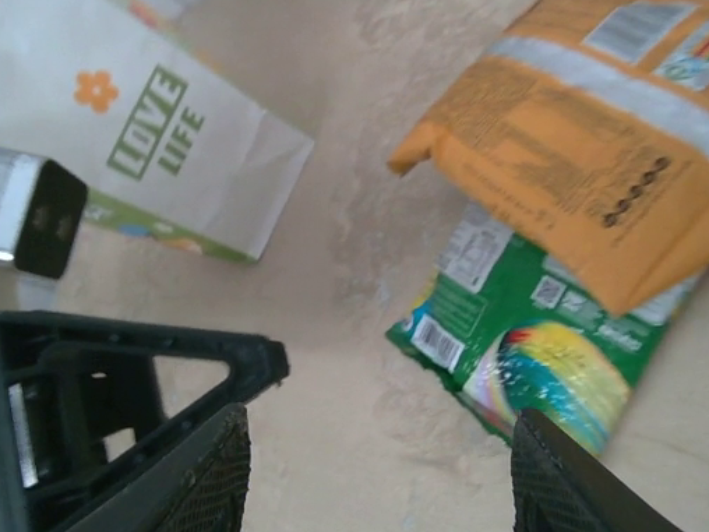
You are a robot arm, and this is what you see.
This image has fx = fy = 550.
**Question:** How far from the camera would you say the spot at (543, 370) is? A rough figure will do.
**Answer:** 9in

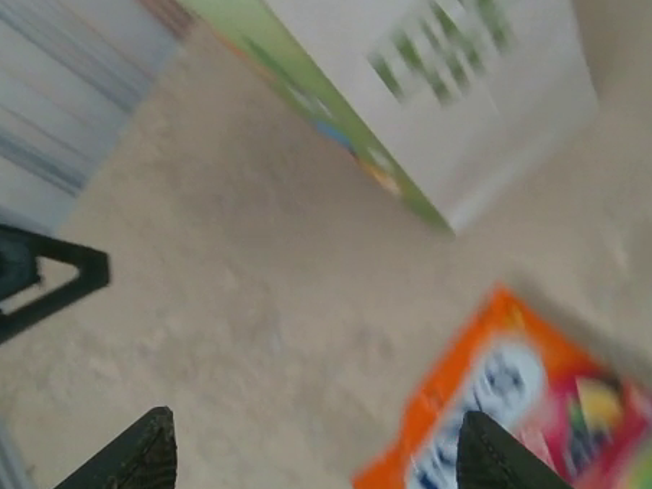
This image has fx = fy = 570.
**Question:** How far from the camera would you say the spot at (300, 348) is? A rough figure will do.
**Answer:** 14in

